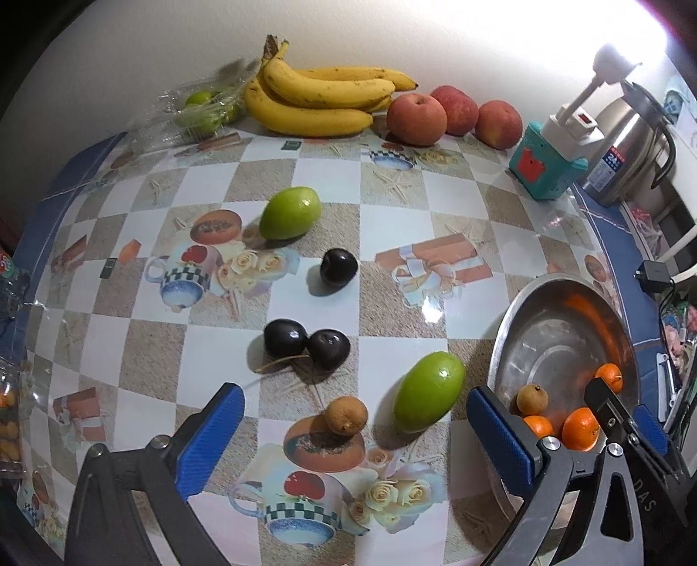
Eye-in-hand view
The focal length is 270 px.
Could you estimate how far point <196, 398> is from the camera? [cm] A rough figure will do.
Somewhere near 16 centimetres.
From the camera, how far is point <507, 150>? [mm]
The depth is 315 millimetres.
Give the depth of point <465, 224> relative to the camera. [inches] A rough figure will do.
9 inches or so.
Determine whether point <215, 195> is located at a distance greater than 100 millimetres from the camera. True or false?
True
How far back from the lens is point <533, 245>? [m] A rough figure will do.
Roughly 0.24 metres from the viewpoint.
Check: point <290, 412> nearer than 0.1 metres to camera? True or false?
False
